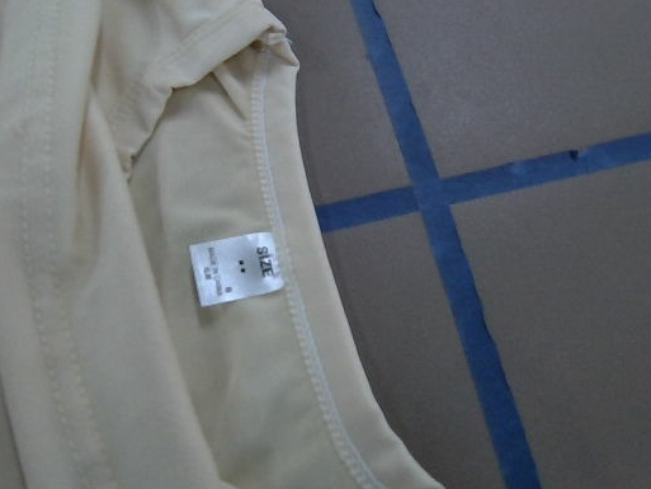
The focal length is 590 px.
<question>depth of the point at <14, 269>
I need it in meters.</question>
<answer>0.178 m</answer>
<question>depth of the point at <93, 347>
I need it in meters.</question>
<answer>0.170 m</answer>
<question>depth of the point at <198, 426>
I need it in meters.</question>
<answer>0.164 m</answer>
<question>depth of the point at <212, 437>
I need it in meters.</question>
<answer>0.167 m</answer>
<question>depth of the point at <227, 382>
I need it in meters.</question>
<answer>0.171 m</answer>
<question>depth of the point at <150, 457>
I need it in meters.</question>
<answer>0.158 m</answer>
